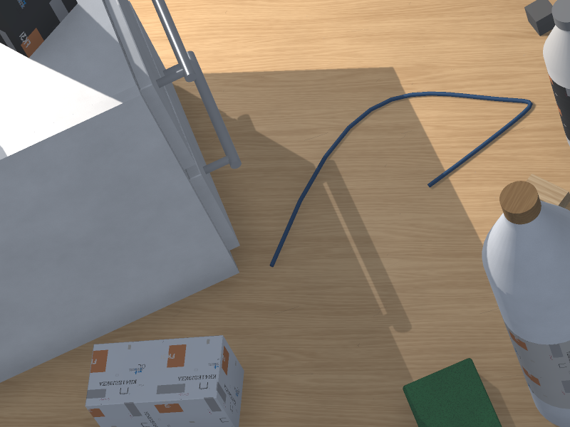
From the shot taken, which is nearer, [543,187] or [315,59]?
[543,187]

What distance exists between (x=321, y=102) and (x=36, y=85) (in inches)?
15.07

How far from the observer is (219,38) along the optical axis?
2.219 metres

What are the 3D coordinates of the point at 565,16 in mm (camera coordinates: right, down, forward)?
(247, -174, 1869)

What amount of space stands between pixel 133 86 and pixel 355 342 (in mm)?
338

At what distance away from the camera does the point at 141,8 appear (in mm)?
2271

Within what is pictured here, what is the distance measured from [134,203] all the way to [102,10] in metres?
0.178

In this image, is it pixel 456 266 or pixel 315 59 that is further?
pixel 315 59

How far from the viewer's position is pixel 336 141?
210.0cm

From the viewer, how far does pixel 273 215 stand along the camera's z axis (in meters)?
2.077

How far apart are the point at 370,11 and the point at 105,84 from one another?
0.440 metres

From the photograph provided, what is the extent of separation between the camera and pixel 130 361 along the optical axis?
6.378 feet

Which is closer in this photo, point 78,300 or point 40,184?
point 40,184

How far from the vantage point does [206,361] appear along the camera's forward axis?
6.305 feet

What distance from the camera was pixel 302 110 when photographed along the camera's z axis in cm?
213.8

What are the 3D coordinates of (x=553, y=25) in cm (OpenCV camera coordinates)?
(26.7, -18.7, 210.5)

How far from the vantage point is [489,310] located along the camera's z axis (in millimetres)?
1953
